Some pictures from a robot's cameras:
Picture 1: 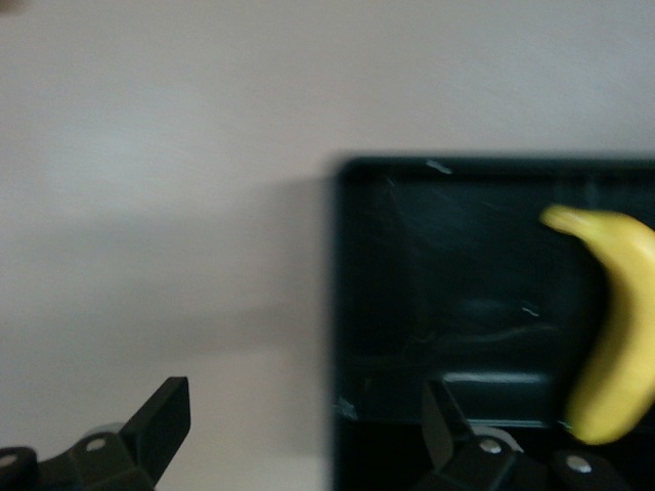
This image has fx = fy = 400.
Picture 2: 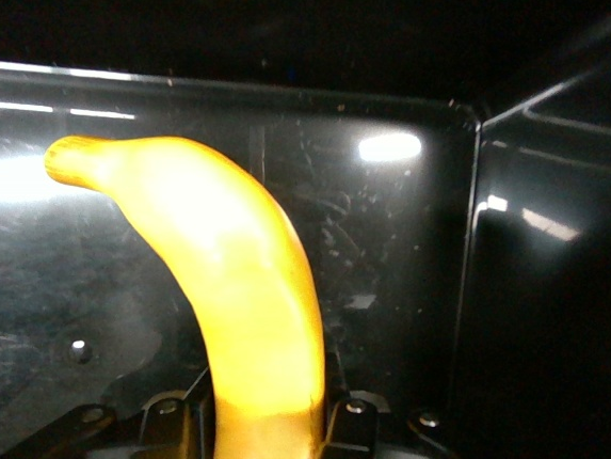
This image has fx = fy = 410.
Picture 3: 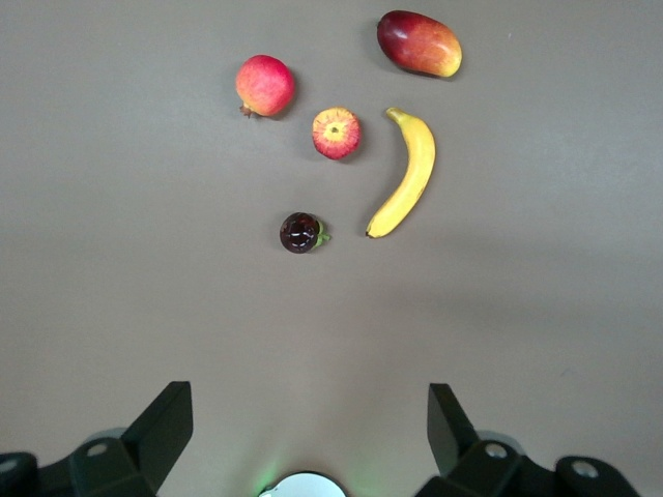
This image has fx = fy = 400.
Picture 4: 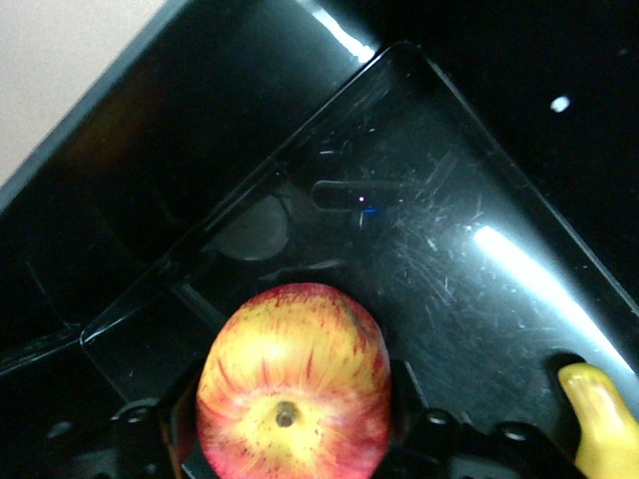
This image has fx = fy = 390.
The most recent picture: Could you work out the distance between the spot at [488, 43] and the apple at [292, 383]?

roughly 12.2 centimeters

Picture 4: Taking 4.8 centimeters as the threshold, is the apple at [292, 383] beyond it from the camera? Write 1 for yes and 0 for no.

1

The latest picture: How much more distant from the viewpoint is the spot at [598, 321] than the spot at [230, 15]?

8.4 centimeters.

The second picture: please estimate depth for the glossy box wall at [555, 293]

Roughly 12.1 centimeters from the viewpoint.

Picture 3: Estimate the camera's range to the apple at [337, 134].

Maybe 54.7 centimeters.

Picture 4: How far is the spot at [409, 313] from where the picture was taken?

The camera is 17.3 centimeters from the spot at [409, 313].

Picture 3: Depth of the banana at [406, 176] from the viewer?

58.1 centimeters, roughly.

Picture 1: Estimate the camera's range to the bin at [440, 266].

It's 31.8 centimeters away.

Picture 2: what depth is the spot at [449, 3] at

I'd say 10.0 centimeters.

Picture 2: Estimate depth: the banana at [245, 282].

Roughly 11.3 centimeters from the viewpoint.

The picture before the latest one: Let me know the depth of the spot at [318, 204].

Estimated at 63.0 centimeters.

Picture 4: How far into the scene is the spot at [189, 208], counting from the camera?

Approximately 15.8 centimeters.

